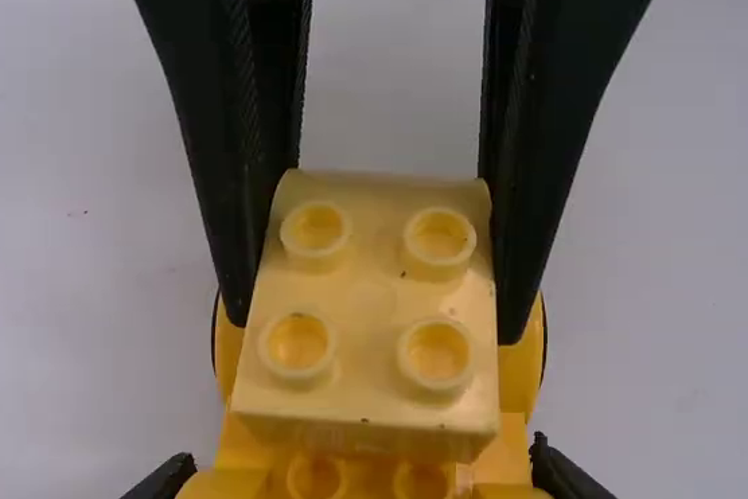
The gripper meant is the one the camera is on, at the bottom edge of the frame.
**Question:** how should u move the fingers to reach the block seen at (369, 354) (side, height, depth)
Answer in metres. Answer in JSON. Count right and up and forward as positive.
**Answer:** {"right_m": 0.001, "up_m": 0.034, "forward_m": -0.011}

